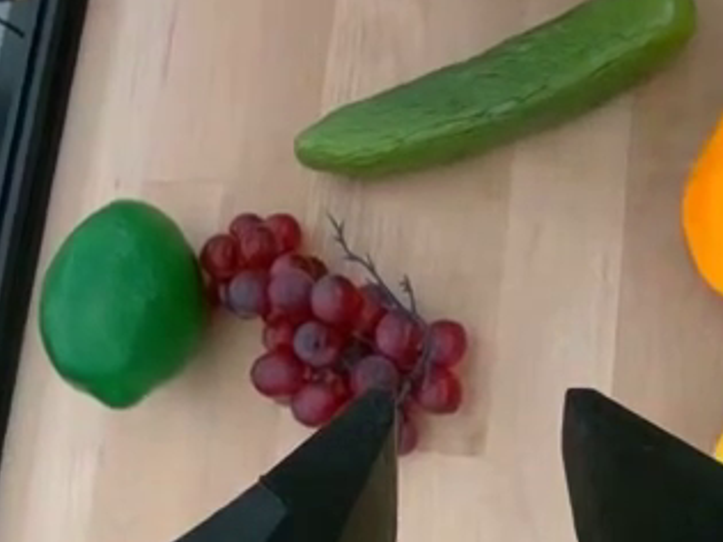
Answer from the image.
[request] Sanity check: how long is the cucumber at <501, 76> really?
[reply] 155 millimetres or so.
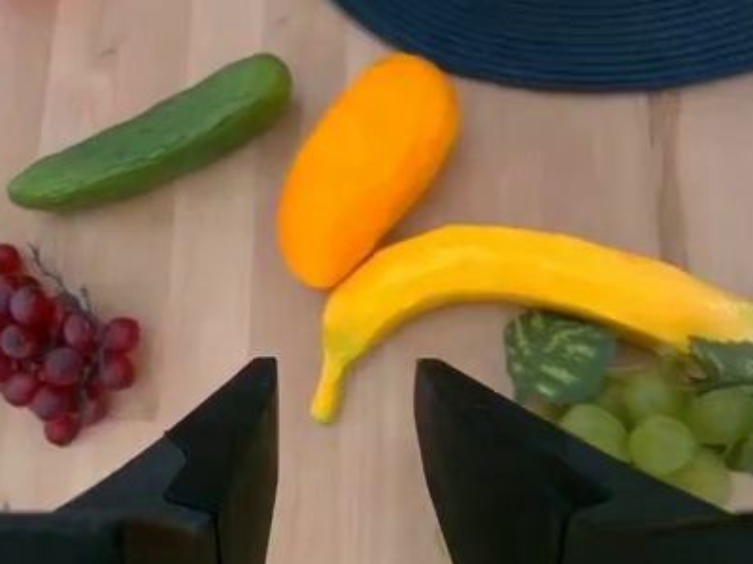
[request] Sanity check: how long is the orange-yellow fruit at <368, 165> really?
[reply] 105 millimetres or so.
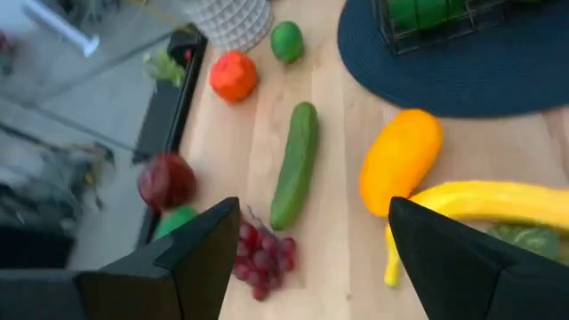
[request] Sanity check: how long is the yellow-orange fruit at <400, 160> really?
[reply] 105 millimetres or so.
